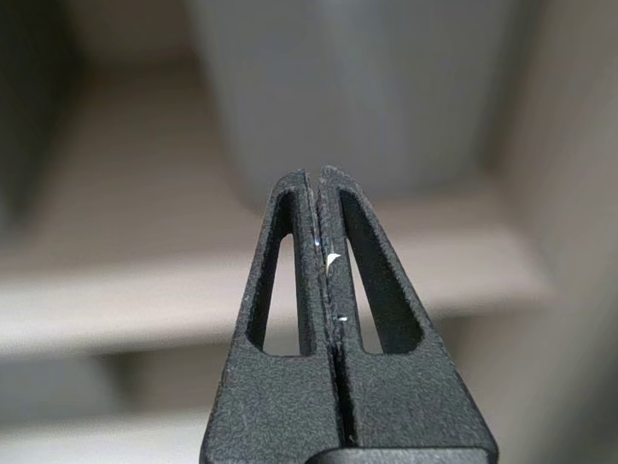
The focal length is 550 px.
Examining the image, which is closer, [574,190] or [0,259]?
[574,190]

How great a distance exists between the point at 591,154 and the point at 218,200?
1.105 ft

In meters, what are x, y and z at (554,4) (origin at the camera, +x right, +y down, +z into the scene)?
(0.170, -0.159, 0.393)

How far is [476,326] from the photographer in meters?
0.662

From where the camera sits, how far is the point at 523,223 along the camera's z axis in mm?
505

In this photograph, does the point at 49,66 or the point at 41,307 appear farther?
the point at 49,66

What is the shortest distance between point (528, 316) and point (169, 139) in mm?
420

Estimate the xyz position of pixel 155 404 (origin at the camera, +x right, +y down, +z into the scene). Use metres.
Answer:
(-0.240, 0.265, 0.860)

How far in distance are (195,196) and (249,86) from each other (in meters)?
0.176

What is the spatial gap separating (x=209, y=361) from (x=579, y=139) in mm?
674

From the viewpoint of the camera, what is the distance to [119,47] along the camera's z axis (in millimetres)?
751

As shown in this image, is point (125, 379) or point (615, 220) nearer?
point (615, 220)

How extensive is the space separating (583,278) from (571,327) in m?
0.051

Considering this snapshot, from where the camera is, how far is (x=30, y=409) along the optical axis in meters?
0.791

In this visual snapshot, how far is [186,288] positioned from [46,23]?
14.92 inches

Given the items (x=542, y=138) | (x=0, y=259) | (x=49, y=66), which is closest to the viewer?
(x=542, y=138)

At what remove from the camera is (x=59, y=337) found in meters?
0.470

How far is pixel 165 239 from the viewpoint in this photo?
1.753 feet

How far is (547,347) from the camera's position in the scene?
0.492 metres

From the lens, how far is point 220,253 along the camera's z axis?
520 mm

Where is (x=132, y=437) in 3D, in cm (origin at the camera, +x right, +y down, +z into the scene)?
(-26.5, 30.5, 82.8)

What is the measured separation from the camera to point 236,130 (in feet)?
1.535

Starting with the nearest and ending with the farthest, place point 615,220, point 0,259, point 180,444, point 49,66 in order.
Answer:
point 615,220
point 0,259
point 49,66
point 180,444
